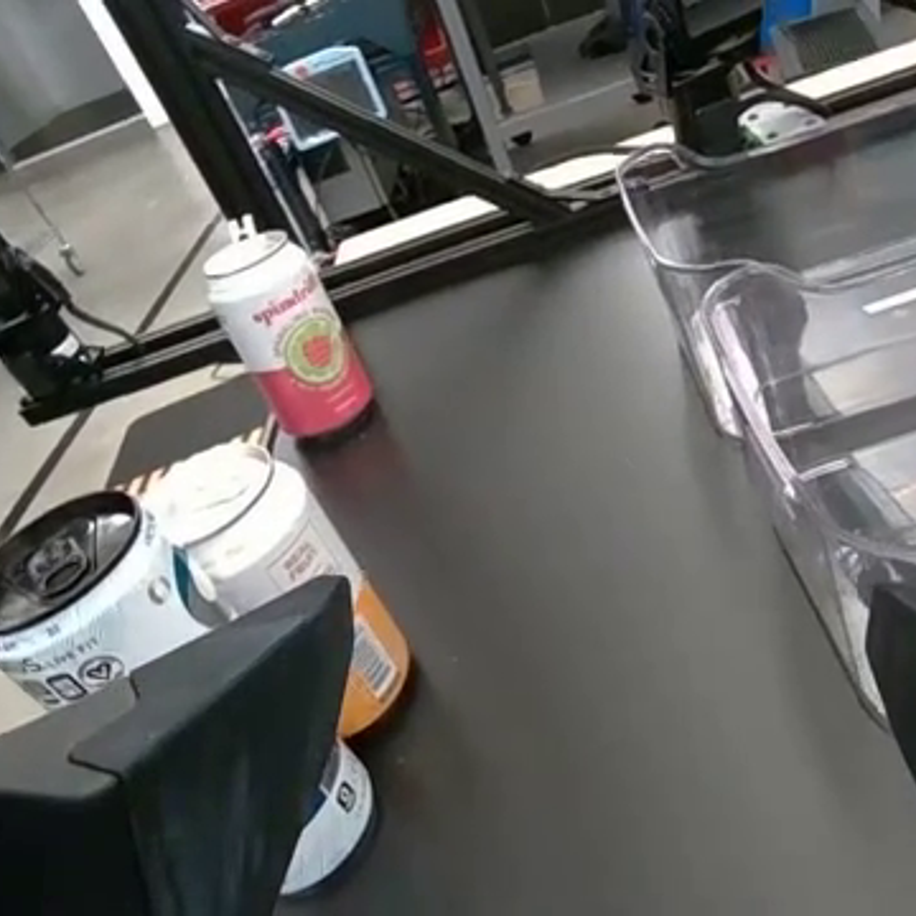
Question: What lateral offset do the fingertips have to make up to be aligned with the can at 268,296? No need to be exact.
Answer: Left by 173 millimeters.

Question: What forward advance puts the fingertips level with the can at 268,296? No need to be exact.
Answer: 407 millimeters.

